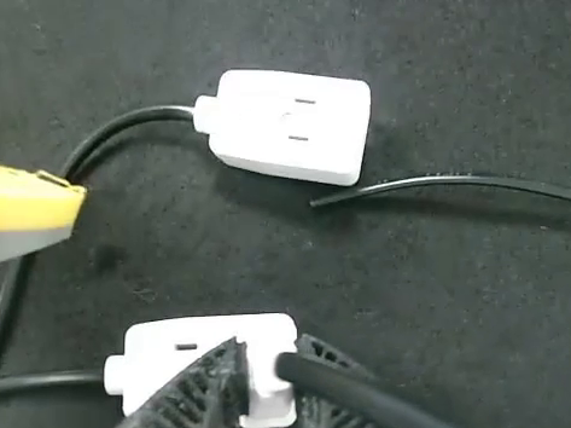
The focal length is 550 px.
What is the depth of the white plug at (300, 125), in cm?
17.9
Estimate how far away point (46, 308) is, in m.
0.173
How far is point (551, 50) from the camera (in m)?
0.207
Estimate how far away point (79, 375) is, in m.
0.167
